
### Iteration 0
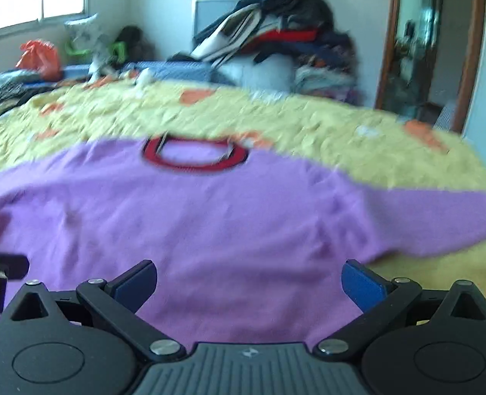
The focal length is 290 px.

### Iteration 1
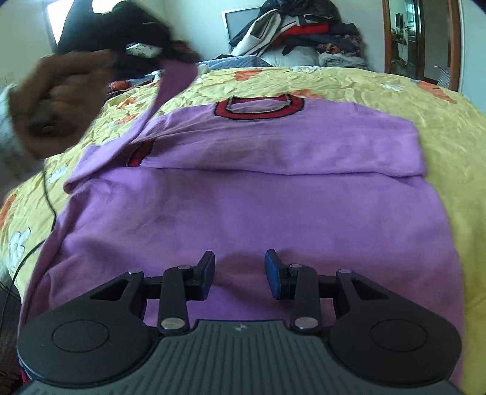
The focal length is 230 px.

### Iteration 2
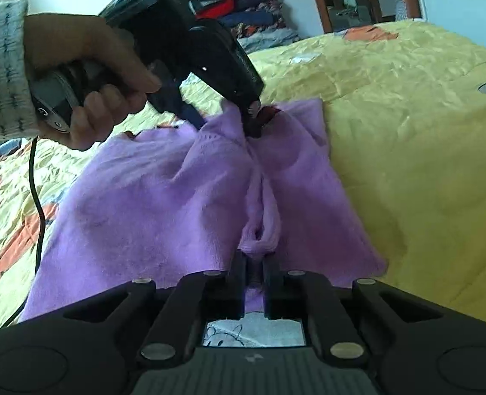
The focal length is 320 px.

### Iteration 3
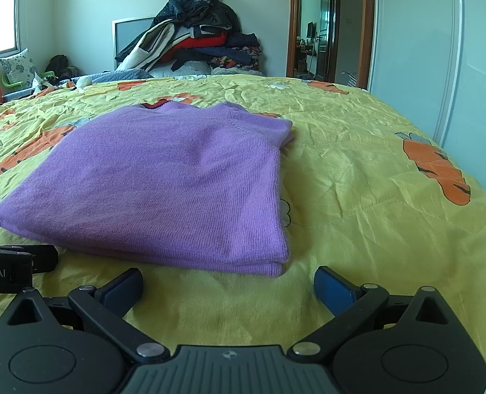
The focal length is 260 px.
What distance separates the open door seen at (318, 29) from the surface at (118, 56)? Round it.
315cm

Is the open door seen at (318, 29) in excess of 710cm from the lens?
No

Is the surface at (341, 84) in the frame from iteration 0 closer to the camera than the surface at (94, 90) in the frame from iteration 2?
No

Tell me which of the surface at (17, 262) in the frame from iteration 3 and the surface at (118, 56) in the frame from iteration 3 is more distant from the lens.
The surface at (118, 56) in the frame from iteration 3

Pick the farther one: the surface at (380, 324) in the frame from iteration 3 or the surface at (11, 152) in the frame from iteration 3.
The surface at (11, 152) in the frame from iteration 3

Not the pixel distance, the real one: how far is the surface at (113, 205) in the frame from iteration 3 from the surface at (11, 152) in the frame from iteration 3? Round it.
34cm

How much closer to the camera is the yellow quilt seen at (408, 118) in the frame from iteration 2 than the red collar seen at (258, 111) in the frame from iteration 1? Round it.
11cm

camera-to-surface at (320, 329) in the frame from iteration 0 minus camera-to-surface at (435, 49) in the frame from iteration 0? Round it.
-261cm

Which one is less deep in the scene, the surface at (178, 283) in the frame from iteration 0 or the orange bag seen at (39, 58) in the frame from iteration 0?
The surface at (178, 283) in the frame from iteration 0

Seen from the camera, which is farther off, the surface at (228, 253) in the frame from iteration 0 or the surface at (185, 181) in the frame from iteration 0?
The surface at (185, 181) in the frame from iteration 0

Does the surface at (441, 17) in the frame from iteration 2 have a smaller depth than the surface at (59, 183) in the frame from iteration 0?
No

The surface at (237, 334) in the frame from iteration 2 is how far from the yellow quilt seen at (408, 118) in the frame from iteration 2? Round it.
23cm

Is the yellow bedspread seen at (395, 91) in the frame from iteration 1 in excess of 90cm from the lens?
No

